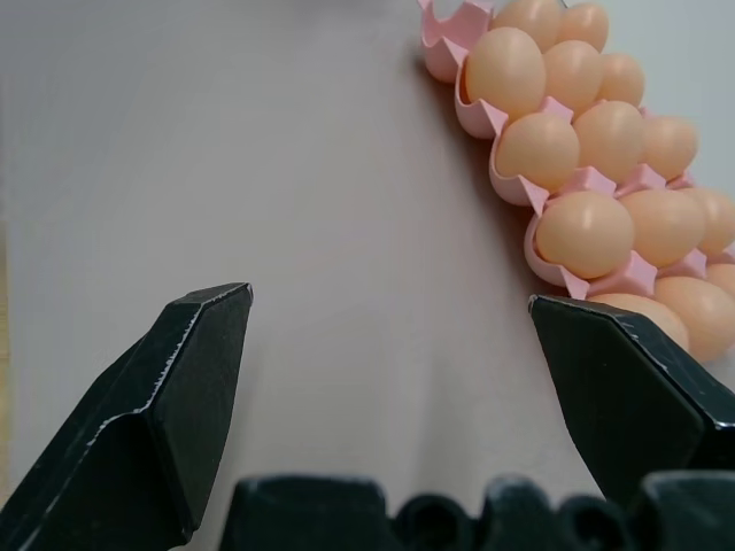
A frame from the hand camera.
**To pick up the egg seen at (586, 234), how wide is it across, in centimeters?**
4.2 cm

